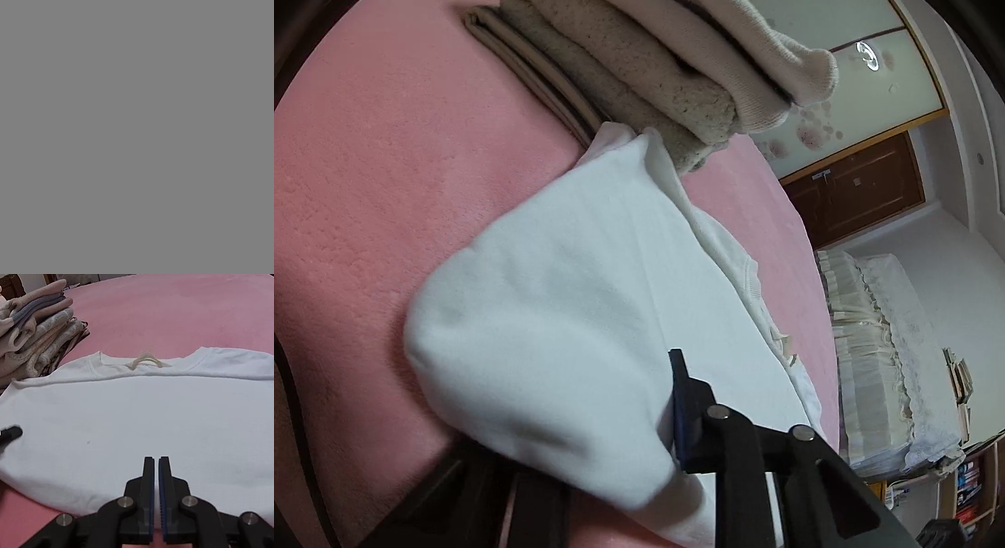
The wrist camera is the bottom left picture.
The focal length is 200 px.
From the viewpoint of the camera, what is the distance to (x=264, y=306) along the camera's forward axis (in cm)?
38.5

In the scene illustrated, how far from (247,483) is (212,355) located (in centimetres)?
19.3

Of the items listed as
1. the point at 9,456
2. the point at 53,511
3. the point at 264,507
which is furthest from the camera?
the point at 9,456

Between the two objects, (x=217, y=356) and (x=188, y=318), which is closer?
(x=217, y=356)

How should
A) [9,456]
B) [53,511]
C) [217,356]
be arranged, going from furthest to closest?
[217,356]
[9,456]
[53,511]

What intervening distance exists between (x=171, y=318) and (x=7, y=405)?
0.37 metres

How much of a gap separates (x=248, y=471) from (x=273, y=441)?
43mm

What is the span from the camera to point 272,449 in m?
0.14

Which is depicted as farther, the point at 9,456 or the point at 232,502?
the point at 9,456

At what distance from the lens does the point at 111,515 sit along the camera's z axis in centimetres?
7.0

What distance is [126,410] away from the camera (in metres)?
0.21

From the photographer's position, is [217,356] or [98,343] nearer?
[217,356]

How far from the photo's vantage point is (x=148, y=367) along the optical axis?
27.5 cm

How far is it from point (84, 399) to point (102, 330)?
275mm

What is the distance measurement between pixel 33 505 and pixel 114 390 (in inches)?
6.53

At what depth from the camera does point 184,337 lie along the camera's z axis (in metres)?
0.33

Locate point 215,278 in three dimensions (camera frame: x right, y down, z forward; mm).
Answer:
(348, -618, 705)

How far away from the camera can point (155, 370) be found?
265mm

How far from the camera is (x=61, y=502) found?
0.16 metres

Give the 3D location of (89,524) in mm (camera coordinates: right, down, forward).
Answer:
(-21, 47, 71)

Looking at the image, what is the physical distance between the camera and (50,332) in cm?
35.2

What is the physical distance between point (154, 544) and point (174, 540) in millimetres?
78

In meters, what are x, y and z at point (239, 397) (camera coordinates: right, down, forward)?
(0.111, -0.014, 0.194)
